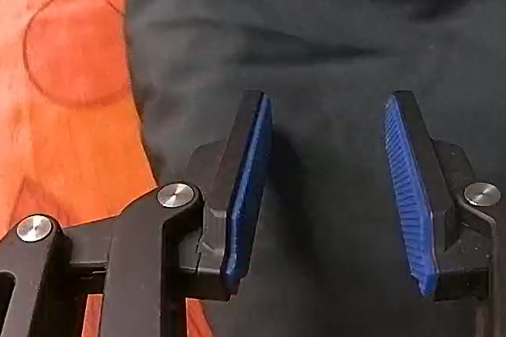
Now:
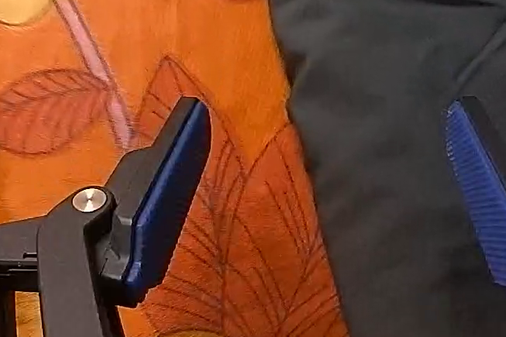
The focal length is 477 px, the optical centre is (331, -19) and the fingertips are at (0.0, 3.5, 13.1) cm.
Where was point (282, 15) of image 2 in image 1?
[148, 105]
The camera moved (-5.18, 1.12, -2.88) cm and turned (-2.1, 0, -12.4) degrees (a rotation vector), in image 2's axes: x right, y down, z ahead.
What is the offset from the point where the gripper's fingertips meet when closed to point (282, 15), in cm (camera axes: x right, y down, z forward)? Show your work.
Match in image 1: (148, 105)
Lens distortion: too large to triangulate
Depth by eye ~ 16.7 cm
Right of the camera = (x - centre x) * depth / focal length = (282 - 331) * 16.7 / 477 = -1.7 cm
Down from the camera = (y - centre y) * depth / focal length = (15 - (-19)) * 16.7 / 477 = 1.2 cm
Offset = (right, down, depth) - fingertips = (-1.7, 1.2, 16.7) - (0.0, 3.5, 13.1) = (-1.7, -2.3, 3.6) cm
Is that point where the fingertips would close? no
